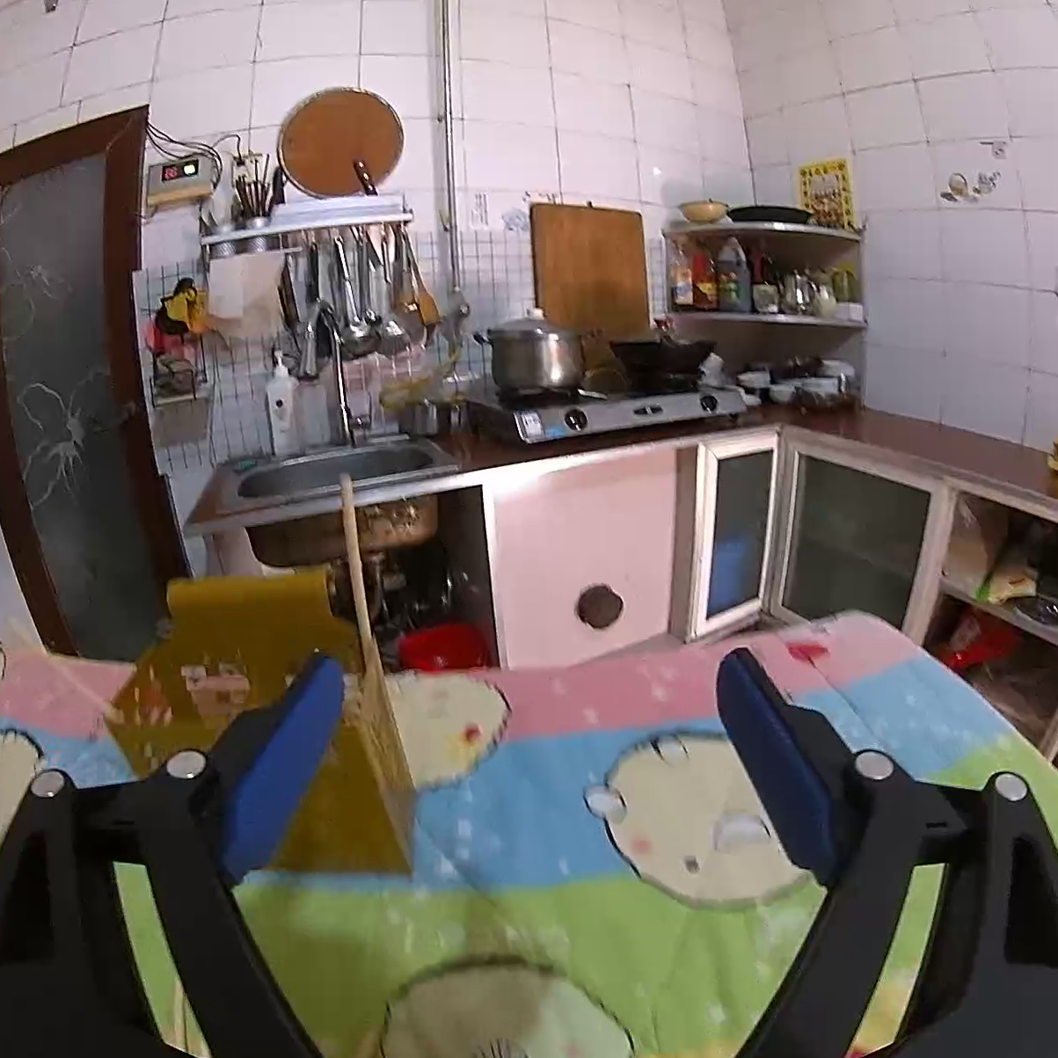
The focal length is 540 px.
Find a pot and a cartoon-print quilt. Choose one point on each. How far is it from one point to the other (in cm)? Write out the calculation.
Pot: pixel (536, 353), depth ≈ 128.9 cm
Cartoon-print quilt: pixel (601, 901), depth ≈ 23.4 cm
Gap in the image plane ≈ 58.3 cm
Depth gap = 128.9 - 23.4 = 105.5 cm
Distance = √(gap in the image plane² + depth gap²) = √(58.3² + 105.5²) = 120.5 cm
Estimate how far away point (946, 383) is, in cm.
137.0
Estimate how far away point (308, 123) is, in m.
1.186
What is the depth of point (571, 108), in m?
1.506
